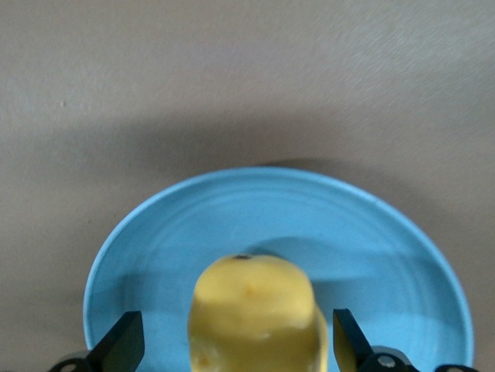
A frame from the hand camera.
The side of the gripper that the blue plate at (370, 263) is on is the right.
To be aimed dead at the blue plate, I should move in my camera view up.
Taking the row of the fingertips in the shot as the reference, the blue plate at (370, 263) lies above it.
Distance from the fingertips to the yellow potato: 1.1 in.
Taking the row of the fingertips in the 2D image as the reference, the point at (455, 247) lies above it.
